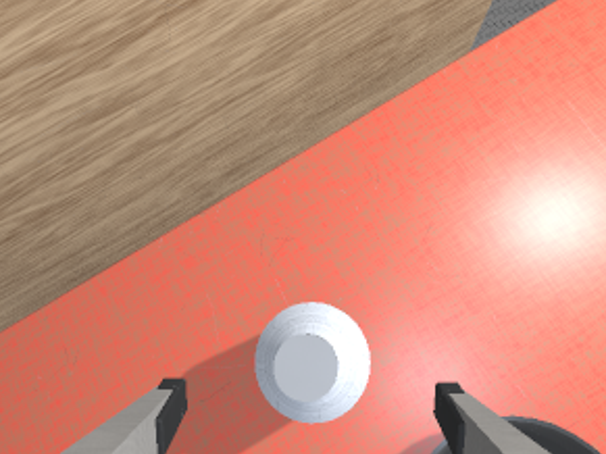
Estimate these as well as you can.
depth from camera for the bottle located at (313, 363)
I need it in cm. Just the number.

18.6

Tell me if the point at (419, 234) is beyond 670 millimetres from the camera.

No.

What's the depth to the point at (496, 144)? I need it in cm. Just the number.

34.2

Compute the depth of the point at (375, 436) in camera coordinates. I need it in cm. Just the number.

29.5

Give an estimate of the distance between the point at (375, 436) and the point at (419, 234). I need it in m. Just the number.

0.158

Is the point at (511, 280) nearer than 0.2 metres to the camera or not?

No.

